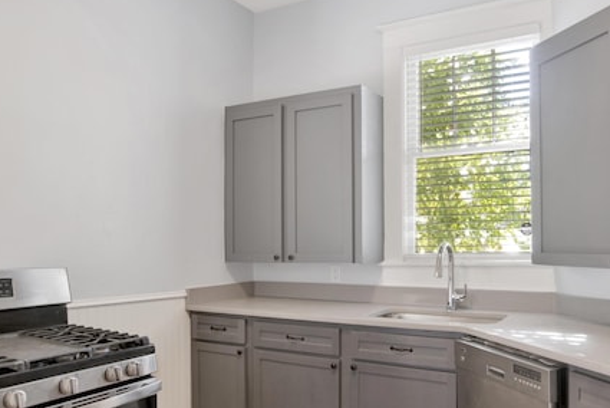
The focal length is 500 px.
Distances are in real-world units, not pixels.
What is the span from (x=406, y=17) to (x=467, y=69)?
565 millimetres

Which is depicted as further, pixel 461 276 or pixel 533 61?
pixel 461 276

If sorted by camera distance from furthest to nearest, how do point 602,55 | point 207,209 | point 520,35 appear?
point 207,209 > point 520,35 > point 602,55

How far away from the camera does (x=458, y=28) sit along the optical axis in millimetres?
3161

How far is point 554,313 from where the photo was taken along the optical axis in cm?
263

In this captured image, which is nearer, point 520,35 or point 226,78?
point 520,35

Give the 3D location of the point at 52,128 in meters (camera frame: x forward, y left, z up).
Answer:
(2.69, 1.25, 0.37)

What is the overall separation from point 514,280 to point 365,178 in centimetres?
109

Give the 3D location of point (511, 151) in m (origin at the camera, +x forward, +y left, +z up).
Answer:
(2.93, -1.24, 0.32)

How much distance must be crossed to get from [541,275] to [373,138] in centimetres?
134

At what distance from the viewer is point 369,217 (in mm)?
3163

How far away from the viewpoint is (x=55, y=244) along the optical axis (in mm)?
2633

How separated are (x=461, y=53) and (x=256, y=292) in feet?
7.31

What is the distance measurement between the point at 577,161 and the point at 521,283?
0.92 metres

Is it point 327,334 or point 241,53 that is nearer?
point 327,334

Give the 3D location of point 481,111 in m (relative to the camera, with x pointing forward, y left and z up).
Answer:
(3.06, -1.10, 0.57)

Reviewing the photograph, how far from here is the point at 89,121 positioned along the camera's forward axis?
287cm

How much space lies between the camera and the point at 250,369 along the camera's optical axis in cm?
302

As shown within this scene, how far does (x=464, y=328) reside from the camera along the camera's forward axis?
2.31 metres

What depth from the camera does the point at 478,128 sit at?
10.0 feet

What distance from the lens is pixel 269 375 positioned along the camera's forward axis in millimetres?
2946

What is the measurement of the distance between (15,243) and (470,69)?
105 inches

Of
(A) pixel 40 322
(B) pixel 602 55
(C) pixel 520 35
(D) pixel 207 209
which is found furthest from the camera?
(D) pixel 207 209
